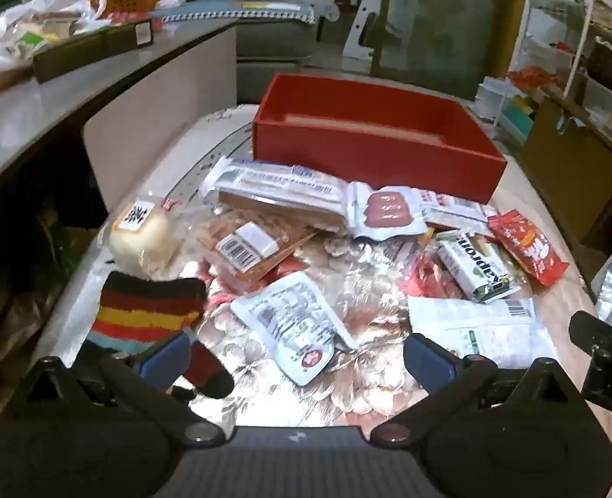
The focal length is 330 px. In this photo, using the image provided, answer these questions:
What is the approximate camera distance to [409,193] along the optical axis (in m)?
0.344

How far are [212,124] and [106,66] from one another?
7.83 inches

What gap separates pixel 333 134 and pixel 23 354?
397 mm

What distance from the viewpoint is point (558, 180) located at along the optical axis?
69.8 centimetres

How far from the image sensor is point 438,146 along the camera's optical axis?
1.048ft

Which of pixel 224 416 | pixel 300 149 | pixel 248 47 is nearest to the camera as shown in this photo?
pixel 224 416

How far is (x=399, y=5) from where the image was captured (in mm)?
1493

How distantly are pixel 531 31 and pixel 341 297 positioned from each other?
1.551 metres

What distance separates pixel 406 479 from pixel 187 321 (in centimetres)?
20.6

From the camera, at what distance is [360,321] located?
24.4cm

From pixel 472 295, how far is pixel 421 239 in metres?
0.073

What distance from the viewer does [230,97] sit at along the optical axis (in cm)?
73.3

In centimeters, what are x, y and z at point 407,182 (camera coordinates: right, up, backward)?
(11.4, 7.5, -35.3)

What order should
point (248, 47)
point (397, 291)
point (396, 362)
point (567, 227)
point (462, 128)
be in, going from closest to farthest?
point (396, 362), point (397, 291), point (462, 128), point (567, 227), point (248, 47)

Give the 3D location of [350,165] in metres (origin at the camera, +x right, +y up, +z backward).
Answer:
(0.048, 0.090, -0.344)

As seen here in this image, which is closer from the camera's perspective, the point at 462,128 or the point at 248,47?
the point at 462,128

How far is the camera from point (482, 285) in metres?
0.259

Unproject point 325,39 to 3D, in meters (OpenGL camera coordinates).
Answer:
(0.184, 1.868, -2.496)

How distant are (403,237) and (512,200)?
0.741 feet

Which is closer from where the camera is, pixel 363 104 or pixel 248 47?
pixel 363 104

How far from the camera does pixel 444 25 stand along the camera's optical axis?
58.84 inches

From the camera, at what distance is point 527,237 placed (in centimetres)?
31.3

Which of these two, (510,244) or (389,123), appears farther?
(389,123)
